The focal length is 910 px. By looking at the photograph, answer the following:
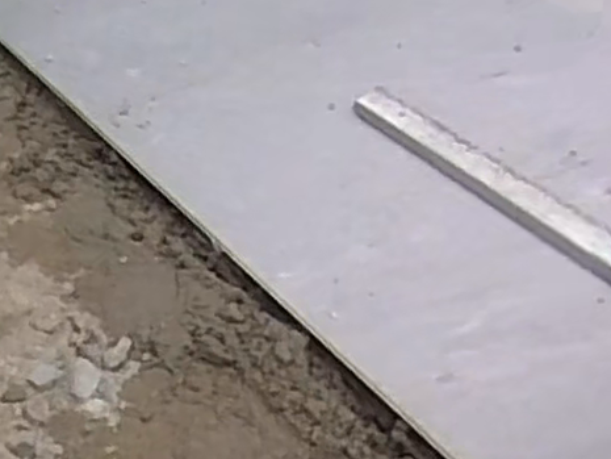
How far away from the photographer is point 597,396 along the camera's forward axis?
69.3cm

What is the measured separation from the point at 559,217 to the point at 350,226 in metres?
0.175

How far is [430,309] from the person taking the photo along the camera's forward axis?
734 mm

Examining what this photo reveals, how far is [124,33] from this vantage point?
1035 millimetres

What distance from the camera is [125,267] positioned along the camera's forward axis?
80.0cm

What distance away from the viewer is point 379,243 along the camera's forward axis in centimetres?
80.1

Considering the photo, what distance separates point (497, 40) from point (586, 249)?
1.254ft

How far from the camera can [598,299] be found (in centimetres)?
75.7

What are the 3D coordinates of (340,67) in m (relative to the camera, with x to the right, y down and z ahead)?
(0.038, -0.178, 1.016)

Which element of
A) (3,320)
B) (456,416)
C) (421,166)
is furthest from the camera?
(421,166)

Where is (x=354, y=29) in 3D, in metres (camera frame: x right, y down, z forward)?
(0.056, -0.238, 1.099)

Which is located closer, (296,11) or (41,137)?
(41,137)

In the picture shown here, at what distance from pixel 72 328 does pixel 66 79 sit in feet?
1.081

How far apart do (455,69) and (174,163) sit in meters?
0.366

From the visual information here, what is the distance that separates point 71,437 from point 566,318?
0.389 meters

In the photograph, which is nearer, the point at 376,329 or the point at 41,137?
the point at 376,329

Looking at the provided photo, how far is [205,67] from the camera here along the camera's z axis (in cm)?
98.4

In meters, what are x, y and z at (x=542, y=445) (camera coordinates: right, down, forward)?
(0.159, 0.147, 0.656)

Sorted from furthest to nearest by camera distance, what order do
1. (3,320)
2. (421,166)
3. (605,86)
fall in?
(605,86), (421,166), (3,320)

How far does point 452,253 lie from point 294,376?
0.183 metres

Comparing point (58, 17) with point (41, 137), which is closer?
point (41, 137)

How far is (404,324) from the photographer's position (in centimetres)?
72.2

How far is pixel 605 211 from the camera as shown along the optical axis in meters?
0.849
